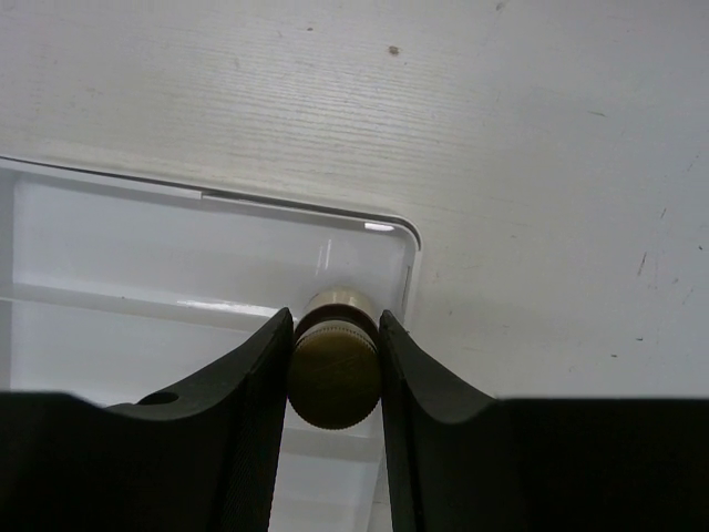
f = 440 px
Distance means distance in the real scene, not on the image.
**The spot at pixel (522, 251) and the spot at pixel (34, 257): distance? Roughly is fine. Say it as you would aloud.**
Thirty-three centimetres

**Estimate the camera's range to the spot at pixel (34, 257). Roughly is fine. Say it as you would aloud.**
Twenty-nine centimetres

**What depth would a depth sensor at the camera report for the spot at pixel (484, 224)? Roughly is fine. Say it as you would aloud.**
Thirty centimetres

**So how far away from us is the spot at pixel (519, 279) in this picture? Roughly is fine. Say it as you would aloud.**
Thirty-one centimetres

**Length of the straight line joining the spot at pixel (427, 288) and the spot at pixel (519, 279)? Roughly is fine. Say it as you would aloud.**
Seven centimetres

